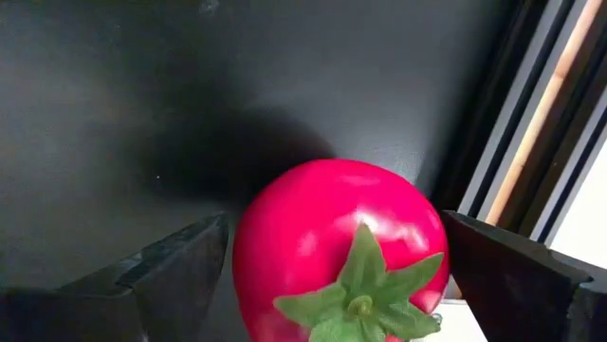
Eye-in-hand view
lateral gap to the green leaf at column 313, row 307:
Left 9 millimetres
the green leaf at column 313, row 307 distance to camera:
74 millimetres
